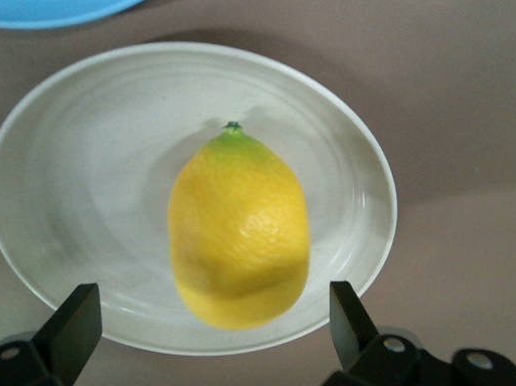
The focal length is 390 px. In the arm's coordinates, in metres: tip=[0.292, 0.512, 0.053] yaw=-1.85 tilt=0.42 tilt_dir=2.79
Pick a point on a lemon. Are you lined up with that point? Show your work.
Lemon: pixel (237, 224)
Going straight down, the gripper lands at: (216, 284)
Error right in the image ≈ 0.010 m
Error up in the image ≈ 0.025 m
Image right, in the arm's axes = (cos(yaw), sin(yaw)) = (cos(-1.85), sin(-1.85)) = (-0.276, -0.961)
Image up, in the arm's axes = (-sin(yaw), cos(yaw)) = (0.961, -0.276)
Move = error right · image right + error up · image up = 0.010 · (-0.276, -0.961) + 0.025 · (0.961, -0.276) = (0.021, -0.017) m
Target = tip + move = (0.292, 0.512) + (0.021, -0.017) = (0.313, 0.495) m
Length of the move = √(0.021² + (-0.017)²) = 0.027 m
Lined up (within 0.02 m)? 0.027 ≥ 0.02, so no
